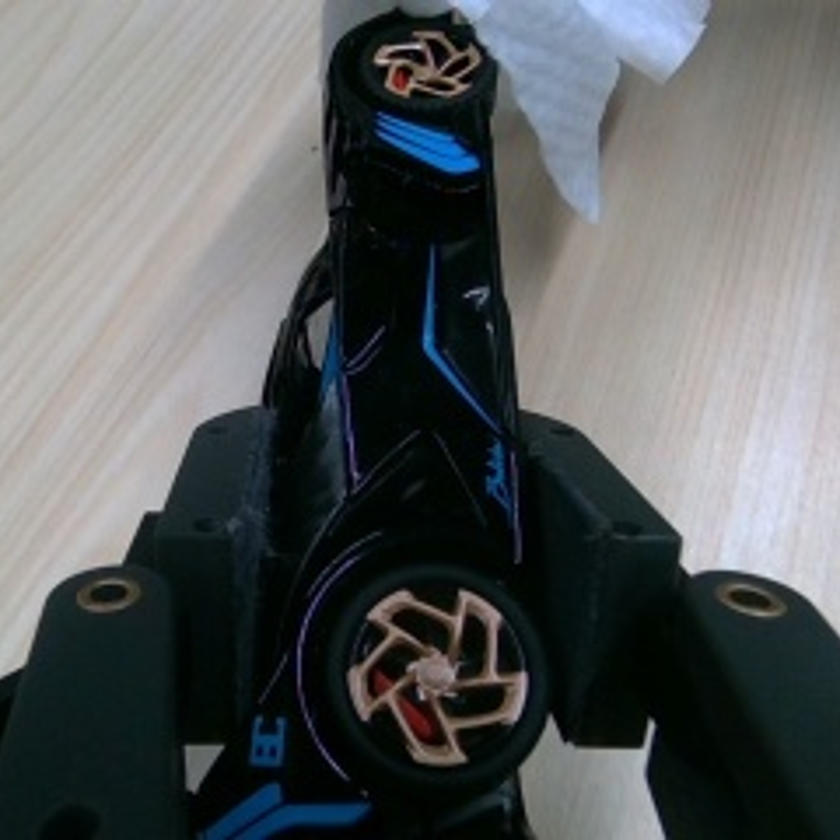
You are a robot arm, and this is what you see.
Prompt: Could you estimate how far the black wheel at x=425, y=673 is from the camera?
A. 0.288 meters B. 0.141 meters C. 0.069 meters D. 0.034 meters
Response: C.

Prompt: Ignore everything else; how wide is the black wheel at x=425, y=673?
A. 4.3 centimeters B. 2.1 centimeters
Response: B.

